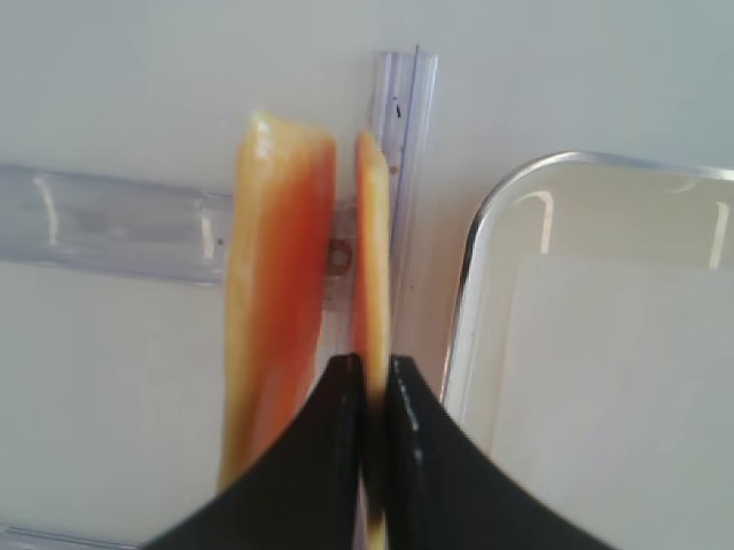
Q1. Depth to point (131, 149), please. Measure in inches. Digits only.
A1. 7.7

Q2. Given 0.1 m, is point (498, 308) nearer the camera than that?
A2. no

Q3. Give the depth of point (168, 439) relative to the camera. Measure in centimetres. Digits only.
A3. 22.0

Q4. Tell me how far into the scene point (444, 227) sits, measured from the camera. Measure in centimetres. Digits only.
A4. 19.4

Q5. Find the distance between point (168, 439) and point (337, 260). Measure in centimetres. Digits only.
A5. 10.1

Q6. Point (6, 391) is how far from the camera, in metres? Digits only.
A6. 0.221

